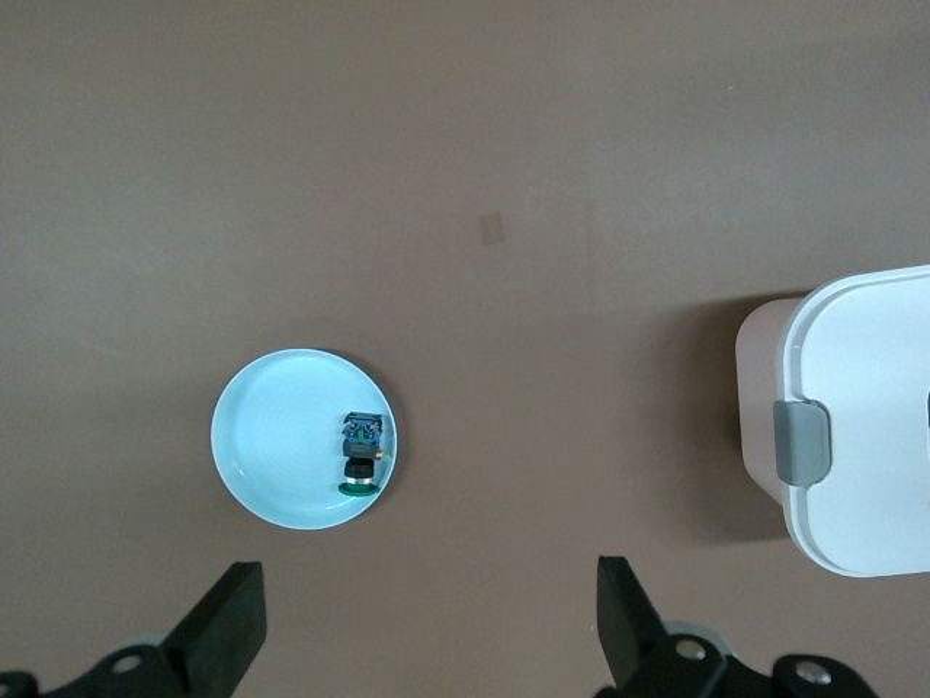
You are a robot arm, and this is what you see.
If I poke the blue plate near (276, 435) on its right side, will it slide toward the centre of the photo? no
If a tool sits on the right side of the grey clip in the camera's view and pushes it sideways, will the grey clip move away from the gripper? no
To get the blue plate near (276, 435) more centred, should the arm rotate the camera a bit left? yes
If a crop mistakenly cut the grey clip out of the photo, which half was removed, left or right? right
